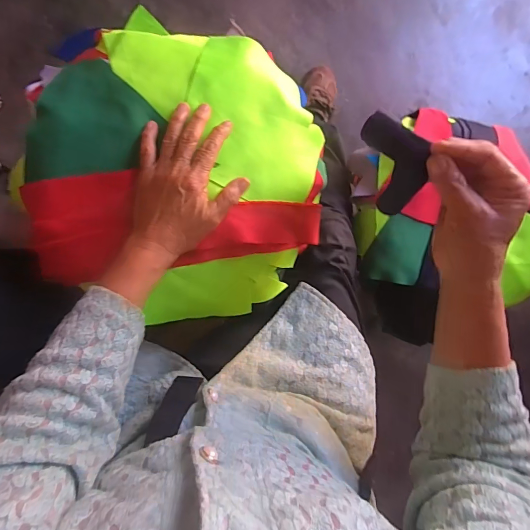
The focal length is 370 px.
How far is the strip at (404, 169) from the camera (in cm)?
34.1
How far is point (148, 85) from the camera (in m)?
0.403
